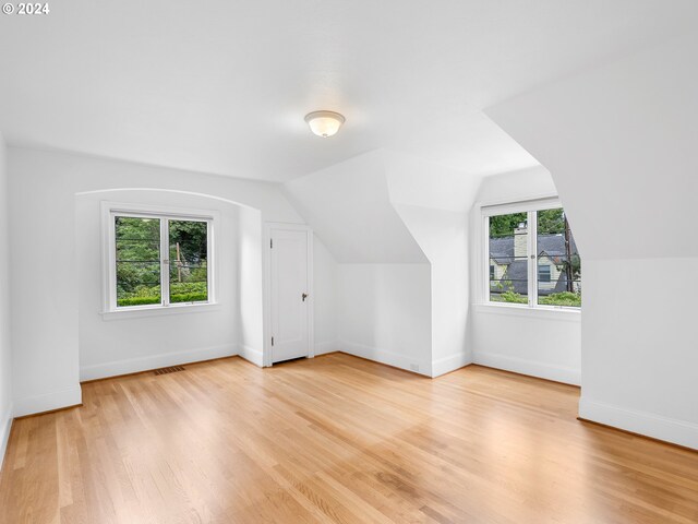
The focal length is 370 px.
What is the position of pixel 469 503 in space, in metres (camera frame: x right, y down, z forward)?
(0.71, 1.43, 2.21)

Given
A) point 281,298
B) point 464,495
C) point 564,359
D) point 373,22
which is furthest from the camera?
point 281,298

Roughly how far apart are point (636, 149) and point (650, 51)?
684 mm

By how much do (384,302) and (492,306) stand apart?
1.45 m

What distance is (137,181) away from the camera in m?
4.18

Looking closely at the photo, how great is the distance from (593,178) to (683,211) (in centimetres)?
61

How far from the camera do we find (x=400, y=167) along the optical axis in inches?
156

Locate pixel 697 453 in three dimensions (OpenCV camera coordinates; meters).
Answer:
(2.56, 1.41, 2.74)

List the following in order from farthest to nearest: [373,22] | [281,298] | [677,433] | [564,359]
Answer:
1. [281,298]
2. [564,359]
3. [677,433]
4. [373,22]

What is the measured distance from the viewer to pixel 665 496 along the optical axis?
88.6 inches

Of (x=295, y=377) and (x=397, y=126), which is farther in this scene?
(x=295, y=377)

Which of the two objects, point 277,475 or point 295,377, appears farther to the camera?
point 295,377

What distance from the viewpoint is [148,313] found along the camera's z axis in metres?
4.96

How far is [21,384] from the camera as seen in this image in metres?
3.53

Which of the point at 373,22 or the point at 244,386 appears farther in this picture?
the point at 244,386

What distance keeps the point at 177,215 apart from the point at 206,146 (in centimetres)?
202

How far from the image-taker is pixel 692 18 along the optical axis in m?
1.75

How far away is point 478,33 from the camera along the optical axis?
1847mm

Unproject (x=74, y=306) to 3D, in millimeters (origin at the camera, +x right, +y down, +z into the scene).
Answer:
(-2809, 452, 3818)

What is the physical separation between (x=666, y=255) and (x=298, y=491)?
10.7ft

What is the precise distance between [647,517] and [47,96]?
4.46 metres

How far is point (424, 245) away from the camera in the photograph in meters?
4.59

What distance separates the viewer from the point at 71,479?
8.23ft
